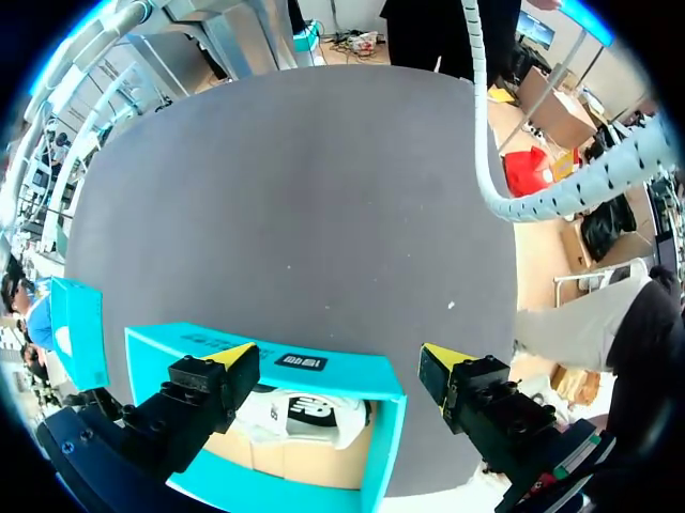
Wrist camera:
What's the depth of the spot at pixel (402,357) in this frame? 30.6 centimetres
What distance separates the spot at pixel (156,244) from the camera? 37.3 centimetres
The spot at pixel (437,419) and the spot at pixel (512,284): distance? 26.1 centimetres
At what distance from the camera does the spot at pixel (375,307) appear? 32.1 centimetres
